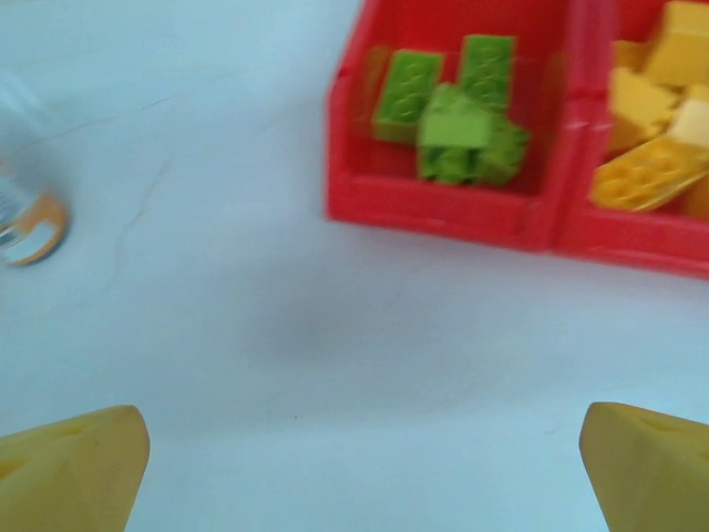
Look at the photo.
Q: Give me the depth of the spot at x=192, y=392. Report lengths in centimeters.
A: Maybe 23.8 cm.
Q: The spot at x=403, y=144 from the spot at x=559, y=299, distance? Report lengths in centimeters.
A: The distance is about 13.5 cm.
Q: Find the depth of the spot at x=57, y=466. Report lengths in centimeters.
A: It's 6.8 cm away.
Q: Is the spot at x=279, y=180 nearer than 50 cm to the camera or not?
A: Yes.
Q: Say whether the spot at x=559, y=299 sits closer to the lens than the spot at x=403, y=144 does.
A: Yes.
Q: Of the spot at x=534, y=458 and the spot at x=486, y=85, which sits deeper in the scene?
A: I think the spot at x=486, y=85.
